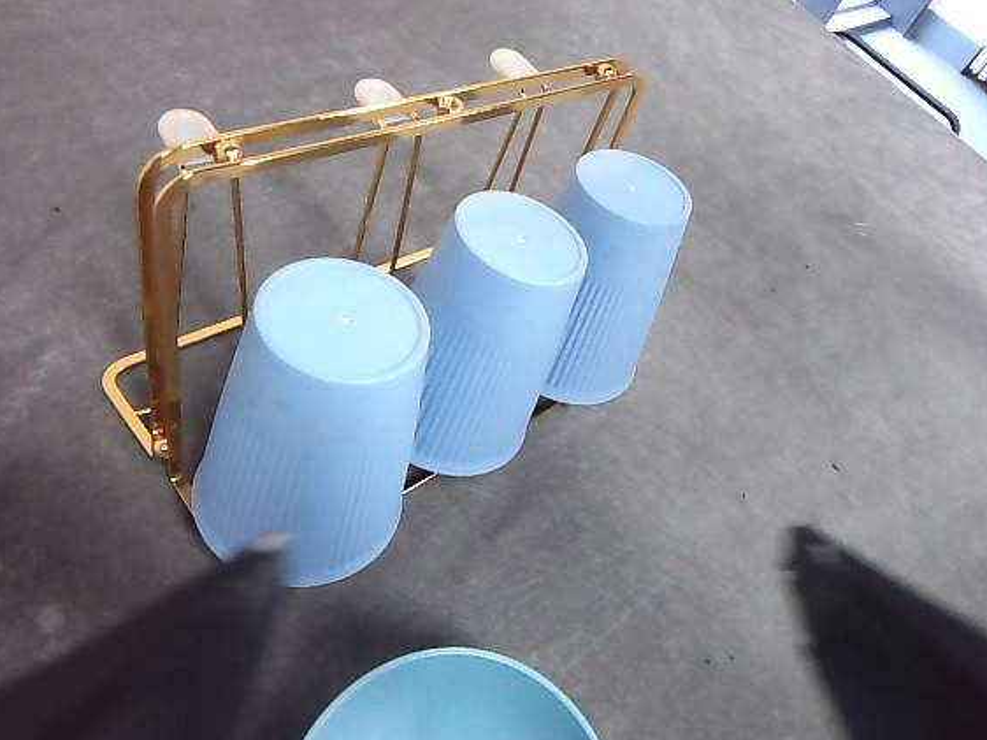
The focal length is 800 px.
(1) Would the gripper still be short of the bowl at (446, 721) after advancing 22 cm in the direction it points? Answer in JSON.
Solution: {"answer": false}
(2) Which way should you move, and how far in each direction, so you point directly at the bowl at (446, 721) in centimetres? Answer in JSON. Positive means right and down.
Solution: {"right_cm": -3.7, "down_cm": 17.3}
